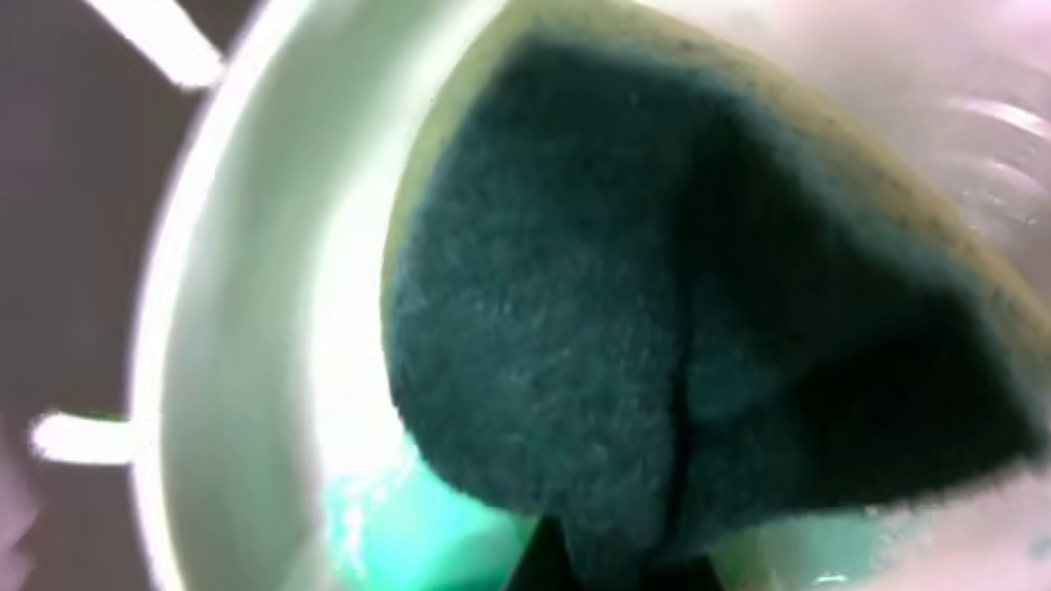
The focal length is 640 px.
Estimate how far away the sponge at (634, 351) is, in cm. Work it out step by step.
True span ≈ 6.9 cm
Endpoints: (468, 494), (877, 145)
Span in the image = sqrt((877 - 468)^2 + (494 - 145)^2) = 538 px
Depth = focal length * true span / span in the image = 640 * 6.9 / 538 = 8.2 cm
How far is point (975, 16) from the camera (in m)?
0.083
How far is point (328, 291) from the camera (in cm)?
7.8
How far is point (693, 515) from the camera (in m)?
0.075
